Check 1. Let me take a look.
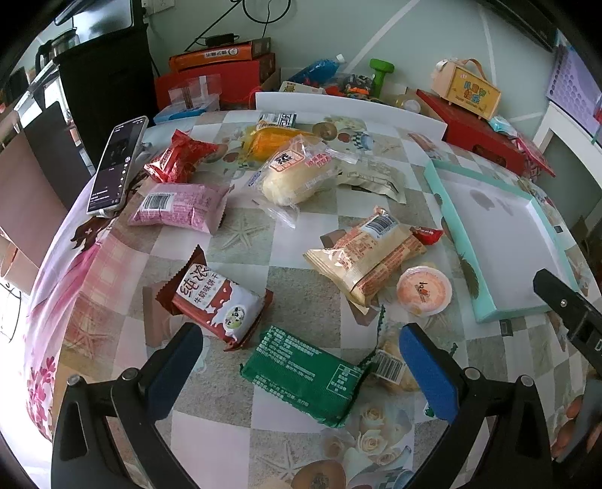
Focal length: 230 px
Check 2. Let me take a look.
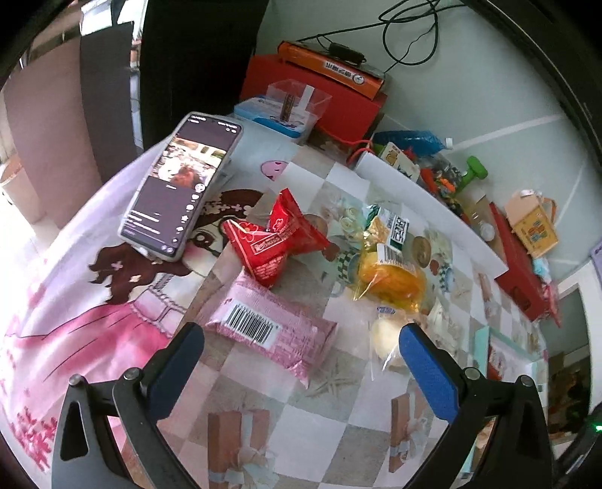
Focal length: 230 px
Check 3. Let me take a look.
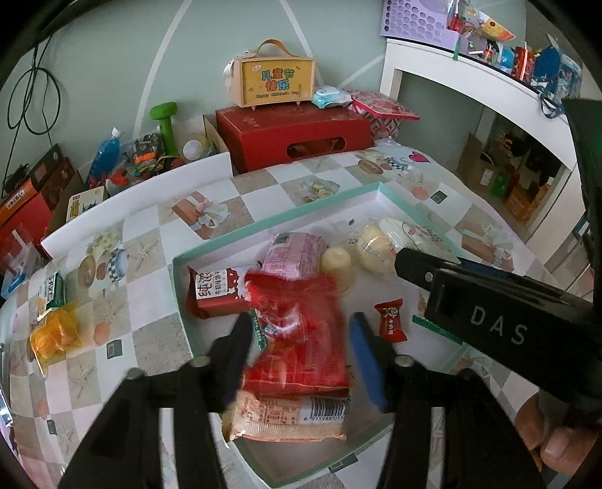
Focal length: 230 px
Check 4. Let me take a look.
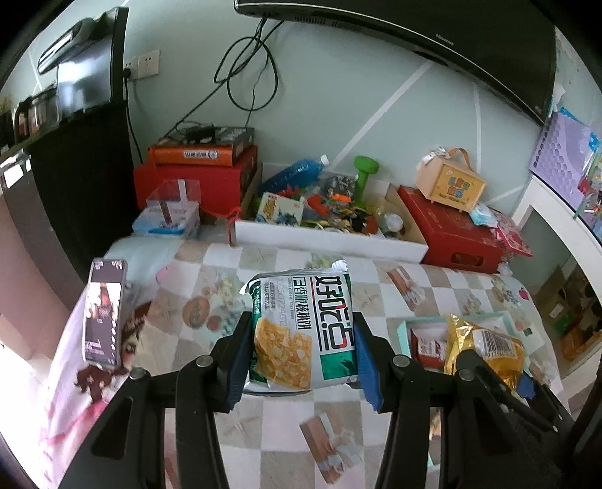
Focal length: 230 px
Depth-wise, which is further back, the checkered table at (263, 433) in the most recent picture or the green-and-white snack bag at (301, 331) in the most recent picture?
checkered table
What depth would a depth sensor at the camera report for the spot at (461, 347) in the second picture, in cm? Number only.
26.1
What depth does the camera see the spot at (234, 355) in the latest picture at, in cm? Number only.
7.7
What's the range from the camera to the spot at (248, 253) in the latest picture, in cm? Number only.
39.9
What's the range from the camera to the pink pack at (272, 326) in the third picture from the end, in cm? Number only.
16.3
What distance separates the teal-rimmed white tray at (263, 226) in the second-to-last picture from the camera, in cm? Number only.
25.7
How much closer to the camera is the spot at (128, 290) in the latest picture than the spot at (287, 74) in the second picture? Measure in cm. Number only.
6.0
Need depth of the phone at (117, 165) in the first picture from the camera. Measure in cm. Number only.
23.2
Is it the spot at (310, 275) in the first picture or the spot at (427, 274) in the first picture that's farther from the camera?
spot at (310, 275) in the first picture
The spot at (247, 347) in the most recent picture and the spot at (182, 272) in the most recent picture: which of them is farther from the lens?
spot at (182, 272) in the most recent picture
